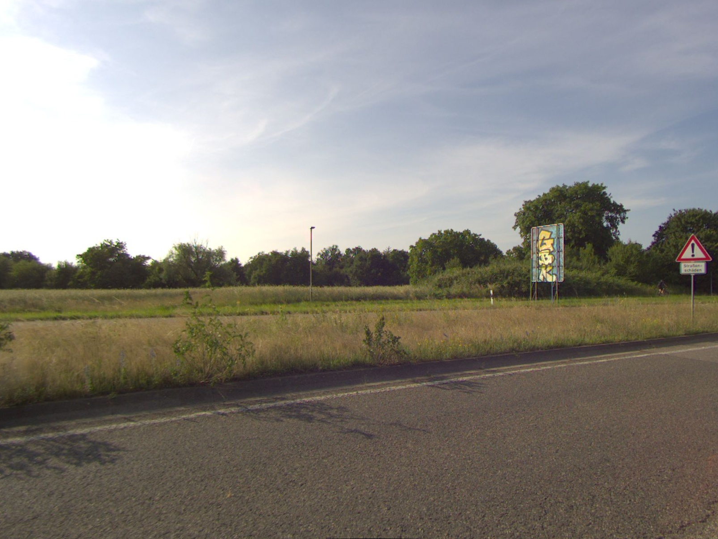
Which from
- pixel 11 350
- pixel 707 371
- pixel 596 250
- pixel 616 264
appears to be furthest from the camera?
pixel 596 250

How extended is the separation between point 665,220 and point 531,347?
62.8 meters

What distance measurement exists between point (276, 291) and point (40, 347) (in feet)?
79.4

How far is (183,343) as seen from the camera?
20.0 feet

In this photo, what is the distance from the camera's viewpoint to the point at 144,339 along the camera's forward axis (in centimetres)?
601

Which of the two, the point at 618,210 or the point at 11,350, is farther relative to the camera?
the point at 618,210

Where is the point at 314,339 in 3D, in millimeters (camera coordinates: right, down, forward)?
(-675, 1039, 6850)

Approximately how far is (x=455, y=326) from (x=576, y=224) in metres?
61.0

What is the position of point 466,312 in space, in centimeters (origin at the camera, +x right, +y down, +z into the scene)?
(254, 97, 1031)

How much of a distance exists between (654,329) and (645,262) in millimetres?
53367

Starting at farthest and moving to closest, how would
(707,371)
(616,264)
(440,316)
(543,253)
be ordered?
1. (616,264)
2. (543,253)
3. (440,316)
4. (707,371)

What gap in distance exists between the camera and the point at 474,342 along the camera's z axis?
763 centimetres

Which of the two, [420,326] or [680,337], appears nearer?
[420,326]

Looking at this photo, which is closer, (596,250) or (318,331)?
(318,331)

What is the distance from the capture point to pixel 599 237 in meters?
63.1

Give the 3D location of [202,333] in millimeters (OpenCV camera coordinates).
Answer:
(-1869, 739, 5346)

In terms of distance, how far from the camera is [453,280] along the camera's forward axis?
40.8m

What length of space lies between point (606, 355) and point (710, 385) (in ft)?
6.67

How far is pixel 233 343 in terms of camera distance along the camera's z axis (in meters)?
6.12

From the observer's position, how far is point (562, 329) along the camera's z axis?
909 cm

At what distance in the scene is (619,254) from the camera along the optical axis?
52.5 metres

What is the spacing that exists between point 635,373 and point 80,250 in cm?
8612

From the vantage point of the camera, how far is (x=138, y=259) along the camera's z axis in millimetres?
76343
